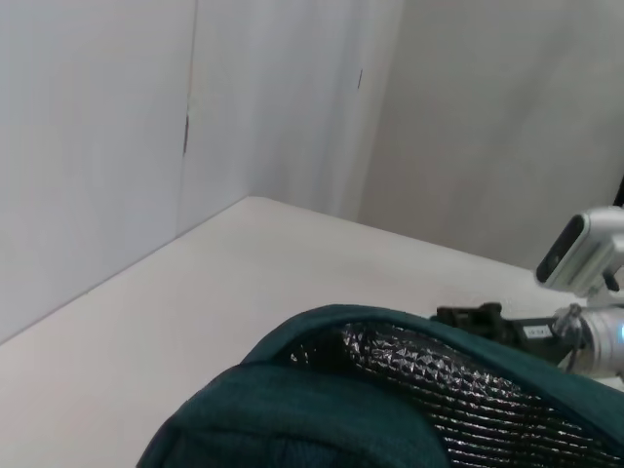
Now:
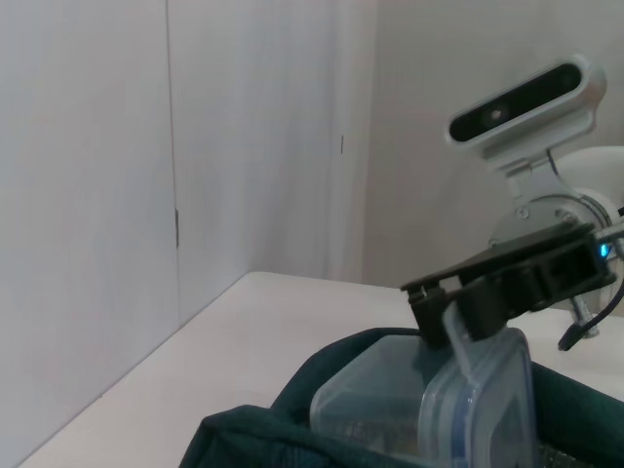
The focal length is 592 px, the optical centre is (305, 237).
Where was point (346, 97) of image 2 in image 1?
[370, 34]
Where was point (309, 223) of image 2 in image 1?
[314, 158]
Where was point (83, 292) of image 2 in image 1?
[85, 185]
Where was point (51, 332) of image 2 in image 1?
[50, 219]
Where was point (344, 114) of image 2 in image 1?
[366, 51]
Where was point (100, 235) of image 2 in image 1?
[108, 130]
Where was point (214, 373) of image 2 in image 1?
[205, 286]
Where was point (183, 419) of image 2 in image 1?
[170, 323]
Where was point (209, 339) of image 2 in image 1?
[202, 253]
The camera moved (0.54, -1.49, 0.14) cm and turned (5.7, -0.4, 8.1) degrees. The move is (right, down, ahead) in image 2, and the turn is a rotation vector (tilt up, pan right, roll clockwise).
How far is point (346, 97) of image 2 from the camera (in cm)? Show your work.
In image 1: (370, 34)
Lens distortion: small
Corrected for the turn = (370, 34) rotated by (-5.7, 0.4, -8.1) degrees = (348, 90)
Disparity in y = 90 - 97 = -7 px, too small to triangulate
Estimated depth ≈ 140.4 cm
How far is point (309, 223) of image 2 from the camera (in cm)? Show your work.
In image 1: (314, 158)
Lens distortion: small
Corrected for the turn = (314, 158) rotated by (-5.7, 0.4, -8.1) degrees = (311, 216)
Disparity in y = 216 - 223 = -7 px, too small to triangulate
Estimated depth ≈ 121.8 cm
